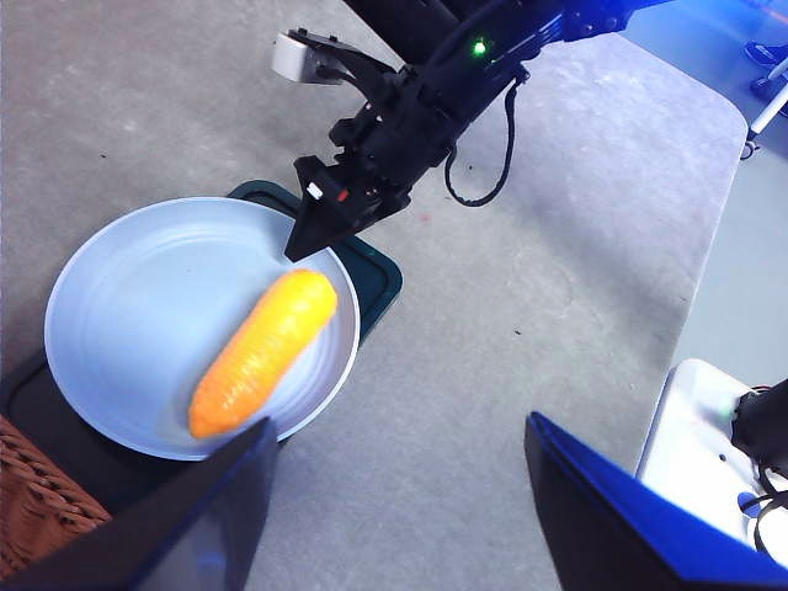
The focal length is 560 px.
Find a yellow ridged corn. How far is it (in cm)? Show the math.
Location: (293, 310)
Opposite edges: (195, 436), (322, 274)
Apparent size = sqrt((322 - 195)^2 + (436 - 274)^2) = 206 px
True size ≈ 13.9 cm
Depth = focal length * true size / apparent size = 560 * 13.9 / 206 = 37.8 cm
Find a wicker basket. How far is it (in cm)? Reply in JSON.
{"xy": [44, 507], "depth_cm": 27.9}
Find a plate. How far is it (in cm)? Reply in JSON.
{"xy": [149, 301], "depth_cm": 40.9}
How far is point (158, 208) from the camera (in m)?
0.42
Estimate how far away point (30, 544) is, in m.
0.30
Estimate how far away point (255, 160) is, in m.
0.51
